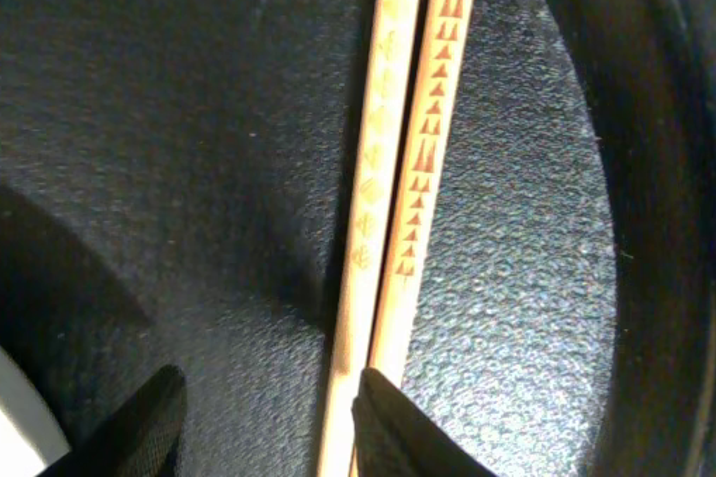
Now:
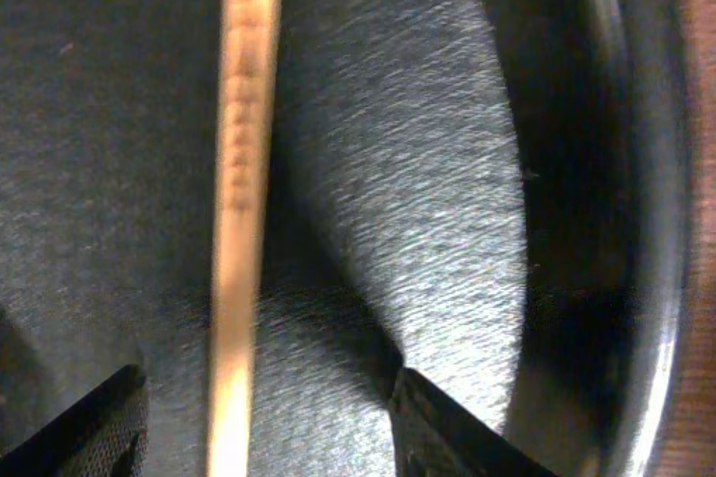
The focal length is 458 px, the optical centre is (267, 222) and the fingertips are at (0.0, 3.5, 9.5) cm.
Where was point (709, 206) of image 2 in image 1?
out of view
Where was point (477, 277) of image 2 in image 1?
[572, 337]
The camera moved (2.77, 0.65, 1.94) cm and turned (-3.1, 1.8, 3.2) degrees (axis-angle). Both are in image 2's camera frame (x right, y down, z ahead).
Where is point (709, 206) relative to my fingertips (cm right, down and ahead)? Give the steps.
Match in image 1: out of view, so can't triangulate
Depth by eye ≈ 8.9 cm
Right of the camera = (x - centre x) × depth / focal length = (709 - 267) × 8.9 / 458 = 8.6 cm
Down from the camera = (y - centre y) × depth / focal length = (206 - 222) × 8.9 / 458 = -0.3 cm
Offset = (right, down, depth) - fingertips = (8.6, -0.3, 8.9) - (0.0, 3.5, 9.5) = (8.6, -3.8, -0.6) cm
Would closing now pinch that exact spot? no
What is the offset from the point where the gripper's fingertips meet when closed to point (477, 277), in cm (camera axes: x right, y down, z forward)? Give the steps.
Match in image 1: (572, 337)
Lens distortion: small
With the camera's turn undone = (572, 337) rotated by (3.1, -1.8, -3.2) degrees = (554, 293)
Disparity in x = 554 - 477 = 77 px
Pixels from centre = 554 - 267 = 287 px
Depth = (focal length × move right - pixels from centre × move ahead) / disparity = (458 × 2.77 - 287 × 1.94) / 77 = (1268.66 - 556.78) / 77 = 711.88 / 77 = 9.2 cm
Right of the camera = (x - centre x) × depth / focal length = (477 - 267) × 9.2 / 458 = 4.2 cm
Down from the camera = (y - centre y) × depth / focal length = (277 - 222) × 9.2 / 458 = 1.1 cm
Offset = (right, down, depth) - fingertips = (4.2, 1.1, 9.2) - (0.0, 3.5, 9.5) = (4.2, -2.4, -0.3) cm
Would closing now pinch that exact spot? no
